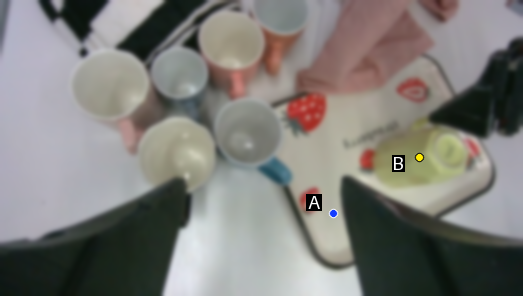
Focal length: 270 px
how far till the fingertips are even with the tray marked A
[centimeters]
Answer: 10.1 centimetres.
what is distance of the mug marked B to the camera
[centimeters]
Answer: 33.5 centimetres.
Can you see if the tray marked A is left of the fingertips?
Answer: No.
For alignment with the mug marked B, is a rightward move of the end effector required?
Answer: Yes.
